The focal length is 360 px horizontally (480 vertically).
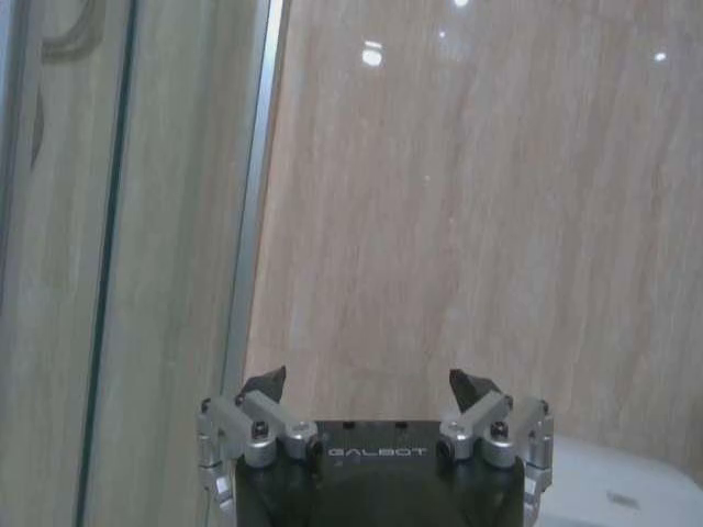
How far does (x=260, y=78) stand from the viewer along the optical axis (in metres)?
0.640

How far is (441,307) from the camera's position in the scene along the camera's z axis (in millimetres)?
690

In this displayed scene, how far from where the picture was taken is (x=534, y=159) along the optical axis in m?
0.692

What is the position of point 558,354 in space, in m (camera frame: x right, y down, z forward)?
(0.399, 0.126, 0.694)

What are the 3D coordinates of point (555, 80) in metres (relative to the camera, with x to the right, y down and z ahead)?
(0.389, -0.274, 0.688)

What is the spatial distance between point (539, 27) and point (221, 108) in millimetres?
617

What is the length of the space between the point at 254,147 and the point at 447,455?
0.600m

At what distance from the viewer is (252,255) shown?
660mm

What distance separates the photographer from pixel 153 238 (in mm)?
657

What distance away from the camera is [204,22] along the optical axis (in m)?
0.652

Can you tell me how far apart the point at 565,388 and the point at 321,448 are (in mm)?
721

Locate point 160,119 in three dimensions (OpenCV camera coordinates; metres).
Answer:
(-0.359, -0.207, 0.656)

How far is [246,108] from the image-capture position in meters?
0.638

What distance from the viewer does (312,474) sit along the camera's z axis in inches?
4.48

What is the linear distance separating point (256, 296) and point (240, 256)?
68 millimetres

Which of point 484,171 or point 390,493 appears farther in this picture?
point 484,171

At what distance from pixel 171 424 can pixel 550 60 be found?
87.1 centimetres

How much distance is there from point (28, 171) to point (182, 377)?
0.397m

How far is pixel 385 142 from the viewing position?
682mm

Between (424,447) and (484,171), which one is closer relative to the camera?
(424,447)

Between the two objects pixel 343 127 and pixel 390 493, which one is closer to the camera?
pixel 390 493
